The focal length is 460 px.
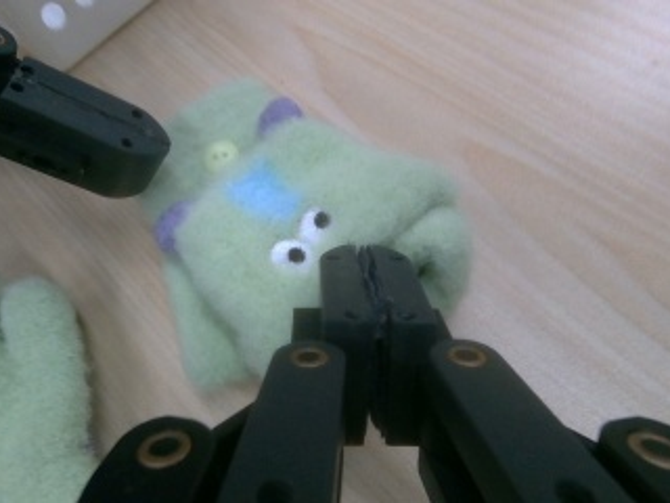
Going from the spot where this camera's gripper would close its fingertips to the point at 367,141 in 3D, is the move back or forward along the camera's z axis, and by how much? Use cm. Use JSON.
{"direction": "forward", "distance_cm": 4.4}

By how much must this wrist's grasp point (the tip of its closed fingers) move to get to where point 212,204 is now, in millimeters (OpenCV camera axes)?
(-39, -22, 15)

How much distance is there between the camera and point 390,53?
0.563 feet

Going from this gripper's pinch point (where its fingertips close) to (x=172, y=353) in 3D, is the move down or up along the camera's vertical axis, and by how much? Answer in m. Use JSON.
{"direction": "down", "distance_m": 0.022}

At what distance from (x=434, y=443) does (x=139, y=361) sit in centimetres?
9.9

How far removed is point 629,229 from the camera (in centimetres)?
13.4

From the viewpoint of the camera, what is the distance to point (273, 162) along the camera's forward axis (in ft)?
0.387

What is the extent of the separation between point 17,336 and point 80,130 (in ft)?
0.197

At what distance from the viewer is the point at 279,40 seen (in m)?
0.182

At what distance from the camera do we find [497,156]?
0.149 meters

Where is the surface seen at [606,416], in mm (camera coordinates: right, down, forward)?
(68, 41, 116)

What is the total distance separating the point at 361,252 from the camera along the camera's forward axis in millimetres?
97

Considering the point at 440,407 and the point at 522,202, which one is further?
the point at 522,202

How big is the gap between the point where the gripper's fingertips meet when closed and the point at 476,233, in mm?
49

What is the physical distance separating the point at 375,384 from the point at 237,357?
37mm

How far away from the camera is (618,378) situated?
119mm

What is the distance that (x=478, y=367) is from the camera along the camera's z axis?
69 mm

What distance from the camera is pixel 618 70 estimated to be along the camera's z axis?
156 mm

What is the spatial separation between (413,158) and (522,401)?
10.4 centimetres

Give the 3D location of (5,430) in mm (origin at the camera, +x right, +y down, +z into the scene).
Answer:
(-85, 46, 113)

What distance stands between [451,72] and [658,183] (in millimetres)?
75

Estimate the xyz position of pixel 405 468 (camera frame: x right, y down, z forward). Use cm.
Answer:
(1.8, 5.5, 11.6)

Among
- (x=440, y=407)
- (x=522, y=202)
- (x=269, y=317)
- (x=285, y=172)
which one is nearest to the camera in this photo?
(x=440, y=407)

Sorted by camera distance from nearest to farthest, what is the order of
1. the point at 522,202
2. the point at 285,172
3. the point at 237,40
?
the point at 285,172, the point at 522,202, the point at 237,40

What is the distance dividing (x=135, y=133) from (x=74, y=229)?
0.054m

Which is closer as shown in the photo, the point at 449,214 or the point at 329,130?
the point at 449,214

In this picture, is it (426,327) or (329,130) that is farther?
(329,130)
